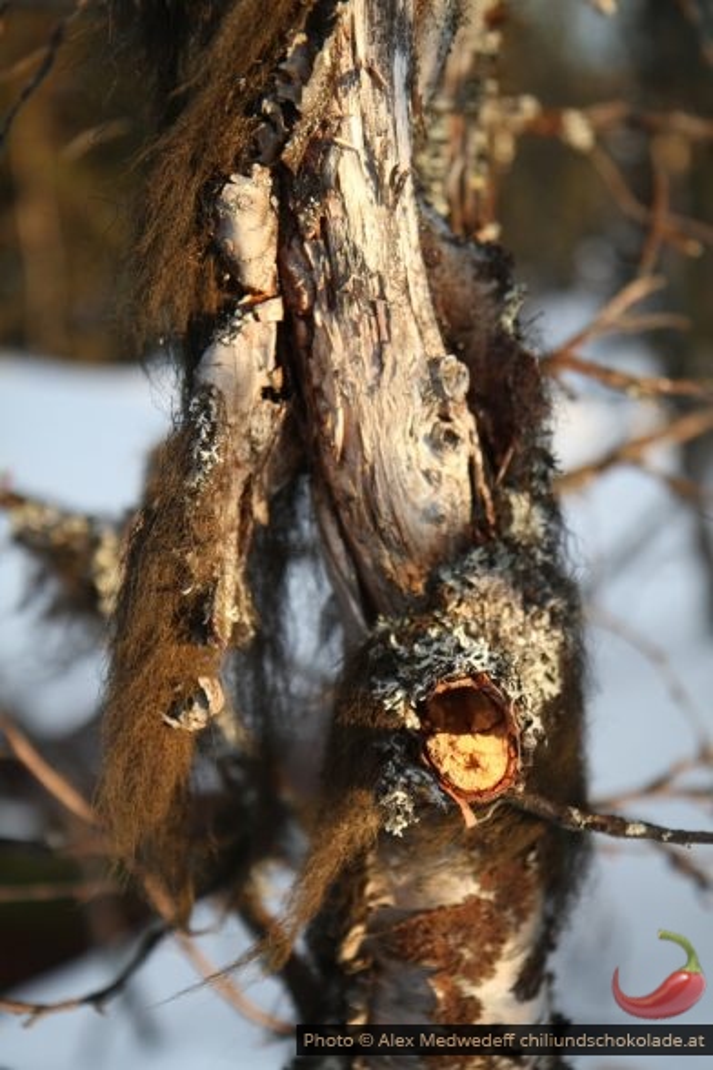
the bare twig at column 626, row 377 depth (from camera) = 31.6 in
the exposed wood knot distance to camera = 22.0 in
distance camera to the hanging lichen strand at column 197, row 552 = 22.5 in
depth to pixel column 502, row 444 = 23.9 in
